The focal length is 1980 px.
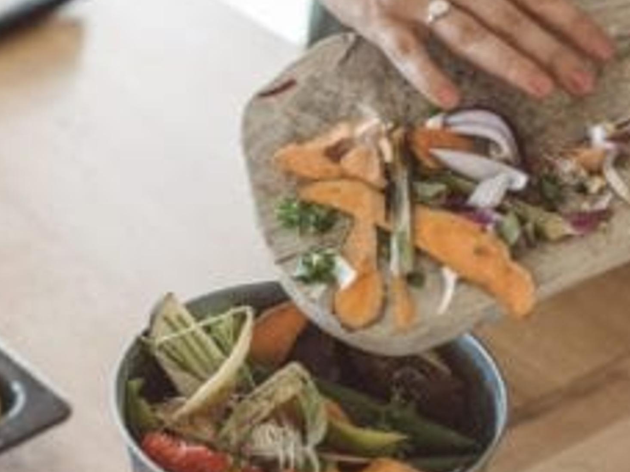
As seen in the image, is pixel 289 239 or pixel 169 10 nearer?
pixel 289 239

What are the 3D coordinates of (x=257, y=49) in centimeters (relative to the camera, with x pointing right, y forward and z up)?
(-6, 204, 19)

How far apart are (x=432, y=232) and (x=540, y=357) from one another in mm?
411

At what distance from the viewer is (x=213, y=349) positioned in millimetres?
1187

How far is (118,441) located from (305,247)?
0.34 meters

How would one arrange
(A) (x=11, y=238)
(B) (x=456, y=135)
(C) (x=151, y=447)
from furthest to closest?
(A) (x=11, y=238), (B) (x=456, y=135), (C) (x=151, y=447)

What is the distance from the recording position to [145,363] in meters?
1.20

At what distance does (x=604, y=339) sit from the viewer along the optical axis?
64.2 inches

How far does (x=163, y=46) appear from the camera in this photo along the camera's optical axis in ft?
6.74

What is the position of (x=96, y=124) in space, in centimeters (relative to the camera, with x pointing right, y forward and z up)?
(-21, 192, 11)

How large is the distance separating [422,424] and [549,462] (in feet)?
1.02

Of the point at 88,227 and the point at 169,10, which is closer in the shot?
the point at 88,227

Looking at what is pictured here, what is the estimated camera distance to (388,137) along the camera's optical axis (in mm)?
1301

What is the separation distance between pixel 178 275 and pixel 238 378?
522 millimetres

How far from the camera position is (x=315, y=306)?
119 cm

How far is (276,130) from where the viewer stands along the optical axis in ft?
4.30

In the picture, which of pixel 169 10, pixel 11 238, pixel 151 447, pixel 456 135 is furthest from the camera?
pixel 169 10

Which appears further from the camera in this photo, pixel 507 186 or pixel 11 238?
pixel 11 238

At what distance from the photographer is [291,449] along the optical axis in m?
1.13

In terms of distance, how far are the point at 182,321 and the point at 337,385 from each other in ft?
0.37

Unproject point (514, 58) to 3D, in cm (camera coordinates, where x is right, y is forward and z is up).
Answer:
(13, 131, 12)

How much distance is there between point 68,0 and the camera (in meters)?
2.11

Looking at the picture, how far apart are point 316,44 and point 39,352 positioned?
39 centimetres
